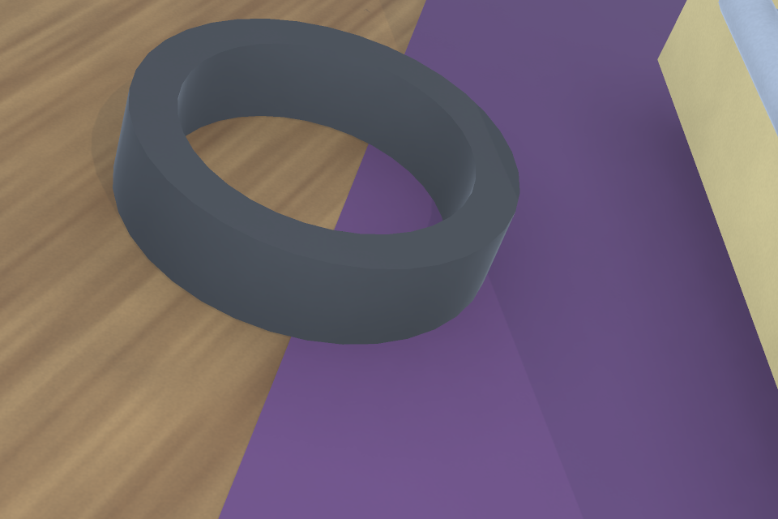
Question: How far does the spot at <463, 96> sit from the spot at <215, 340>?
Options: 10 centimetres | 18 centimetres
Answer: 10 centimetres

Question: Give me the range from the camera to the spot at <463, 96>.
Options: 83 centimetres | 36 centimetres | 55 centimetres
Answer: 36 centimetres

Question: Compute the norm of the vector from the spot at <445, 280> to the spot at <220, 70>.
Options: 9 centimetres | 17 centimetres | 5 centimetres
Answer: 9 centimetres

Question: camera to the spot at <220, 70> distance pls
Options: 35 centimetres | 24 centimetres
Answer: 35 centimetres

Question: Please give distance of the spot at <741, 241> from the spot at <749, 77>.
Options: 1 centimetre | 5 centimetres | 3 centimetres | 2 centimetres
Answer: 5 centimetres

Question: Which is at a greater distance from the camera, the spot at <741, 241> or the spot at <215, 340>?
Options: the spot at <741, 241> | the spot at <215, 340>
Answer: the spot at <741, 241>

Question: Give me the depth of the spot at <445, 280>.
Options: 31 centimetres | 20 centimetres
Answer: 31 centimetres

Question: What's the distance to the spot at <749, 77> from the camera position?
Options: 36 centimetres | 17 centimetres
Answer: 36 centimetres

